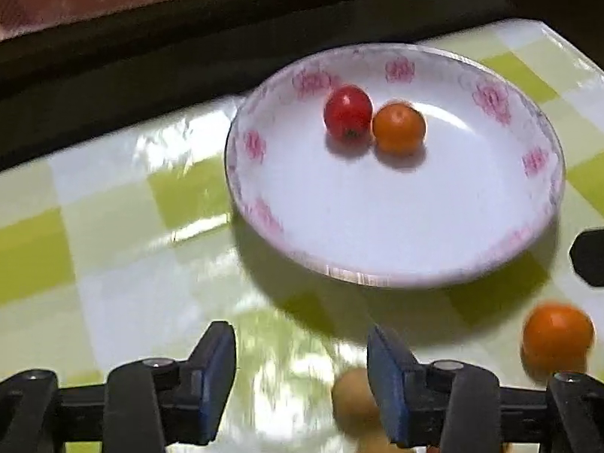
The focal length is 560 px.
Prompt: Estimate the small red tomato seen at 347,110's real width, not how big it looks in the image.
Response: roughly 2.8 centimeters

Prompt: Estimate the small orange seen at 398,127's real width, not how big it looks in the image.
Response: roughly 3.1 centimeters

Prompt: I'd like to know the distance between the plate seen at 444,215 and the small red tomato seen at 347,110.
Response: Roughly 8.3 centimeters.

